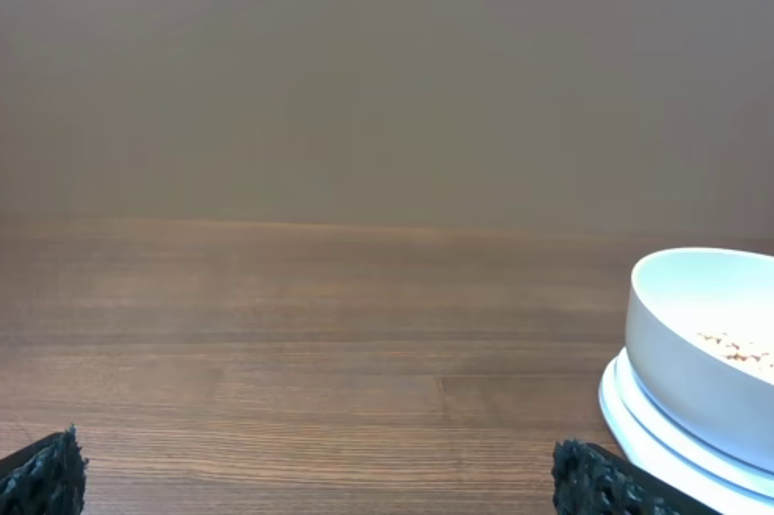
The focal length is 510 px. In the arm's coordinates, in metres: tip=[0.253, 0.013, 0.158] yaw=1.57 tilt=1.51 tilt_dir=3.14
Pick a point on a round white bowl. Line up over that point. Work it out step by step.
Round white bowl: pixel (759, 297)
Going straight down, the gripper lands: below the picture
Offset right in the picture ~ 0.293 m
Offset up in the picture ~ 0.228 m
Picture right, in the arm's axes = (cos(yaw), sin(yaw)) = (cos(1.57), sin(1.57)) = (0.001, 1.000)
Picture up, in the arm's axes = (-sin(yaw), cos(yaw)) = (-1.000, 0.001)
Move = offset right * picture right + offset up * picture up = 0.293 * (0.001, 1.000) + 0.228 * (-1.000, 0.001) = (-0.228, 0.293) m
New position = tip + move = (0.253, 0.013) + (-0.228, 0.293) = (0.025, 0.306) m
Distance to move = sqrt((-0.228)**2 + 0.293**2) = 0.371 m
Already lined up (within 0.02 m)? 0.371 >= 0.02, so no
